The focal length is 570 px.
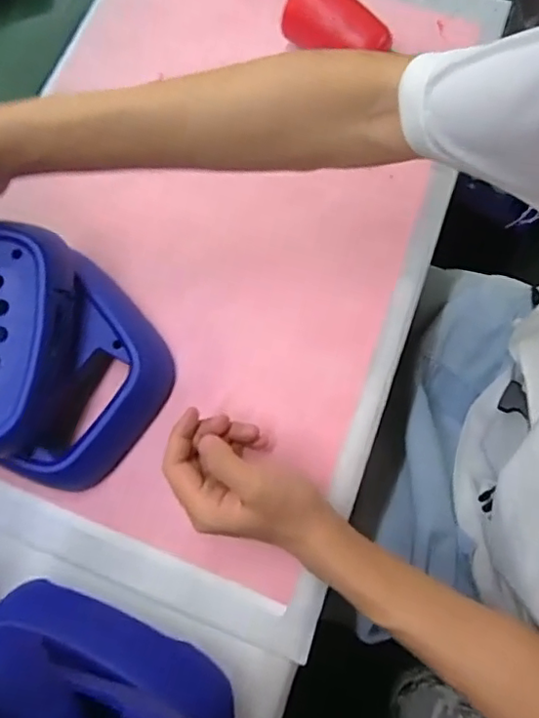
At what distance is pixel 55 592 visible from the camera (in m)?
0.417

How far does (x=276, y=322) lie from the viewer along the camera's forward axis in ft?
1.614

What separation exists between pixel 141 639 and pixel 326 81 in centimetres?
36.5

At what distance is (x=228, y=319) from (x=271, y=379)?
0.064 meters

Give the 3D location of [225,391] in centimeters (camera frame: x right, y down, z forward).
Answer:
(-3.5, 2.2, 48.2)

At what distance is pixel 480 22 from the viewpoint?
49.9cm

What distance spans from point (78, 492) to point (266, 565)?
15.5 centimetres

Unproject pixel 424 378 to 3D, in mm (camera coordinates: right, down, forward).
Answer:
(165, 15, 601)

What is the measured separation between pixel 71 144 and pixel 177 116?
6.4cm

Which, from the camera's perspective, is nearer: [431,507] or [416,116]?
[416,116]

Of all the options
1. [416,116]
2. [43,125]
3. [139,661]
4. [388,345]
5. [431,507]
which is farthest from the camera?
[431,507]

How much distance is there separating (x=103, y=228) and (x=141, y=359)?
0.124 metres

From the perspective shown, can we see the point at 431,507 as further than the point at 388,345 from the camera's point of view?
Yes

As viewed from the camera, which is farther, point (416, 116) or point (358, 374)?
point (358, 374)

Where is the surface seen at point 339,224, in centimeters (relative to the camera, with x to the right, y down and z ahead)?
(6.1, -11.9, 47.4)

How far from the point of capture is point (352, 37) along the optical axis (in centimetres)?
45.6

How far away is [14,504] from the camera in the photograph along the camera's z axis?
1.582ft

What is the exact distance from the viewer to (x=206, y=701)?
1.269 feet

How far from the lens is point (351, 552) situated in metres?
0.406

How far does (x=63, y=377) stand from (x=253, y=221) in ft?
0.646

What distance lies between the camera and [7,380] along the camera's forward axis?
0.405 m

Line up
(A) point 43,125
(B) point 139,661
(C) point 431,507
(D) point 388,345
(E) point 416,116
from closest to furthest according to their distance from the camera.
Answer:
1. (E) point 416,116
2. (A) point 43,125
3. (B) point 139,661
4. (D) point 388,345
5. (C) point 431,507

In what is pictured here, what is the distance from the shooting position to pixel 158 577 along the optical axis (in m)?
0.464
